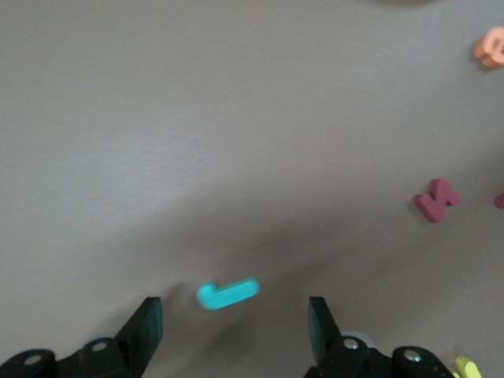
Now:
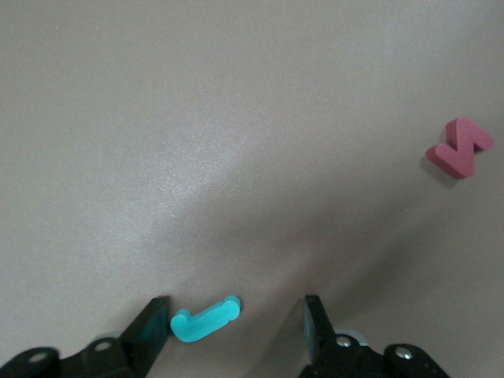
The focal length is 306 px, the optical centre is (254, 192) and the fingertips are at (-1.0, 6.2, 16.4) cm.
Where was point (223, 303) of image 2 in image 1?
[244, 282]
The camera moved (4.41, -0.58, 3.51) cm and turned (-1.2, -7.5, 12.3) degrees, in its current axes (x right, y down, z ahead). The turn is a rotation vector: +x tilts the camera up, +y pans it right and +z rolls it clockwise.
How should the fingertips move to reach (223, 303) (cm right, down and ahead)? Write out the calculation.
Match in image 1: (244, 282)
Lens distortion: small
Corrected for the turn = (244, 282) rotated by (1.2, 7.5, -12.3) degrees = (303, 272)
Shift in x = 303 − 223 = 80 px
Pixels from centre = 303 − 254 = 49 px
Depth = (focal length × move right − pixels from centre × move ahead) / shift = (306 × 4.41 − 49 × 3.51) / 80 = (1349.46 − 171.99) / 80 = 1177.47 / 80 = 14.7 cm
Right of the camera = (x − centre x) × depth / focal length = (223 − 254) × 14.7 / 306 = -1.5 cm
Down from the camera = (y − centre y) × depth / focal length = (303 − 192) × 14.7 / 306 = 5.3 cm
From the fingertips = (right, down, depth) − fingertips = (-1.5, 5.3, 14.7) − (-1.0, 6.2, 16.4) = (-0.5, -0.9, -1.7) cm
Would the fingertips close on that exact spot? maybe
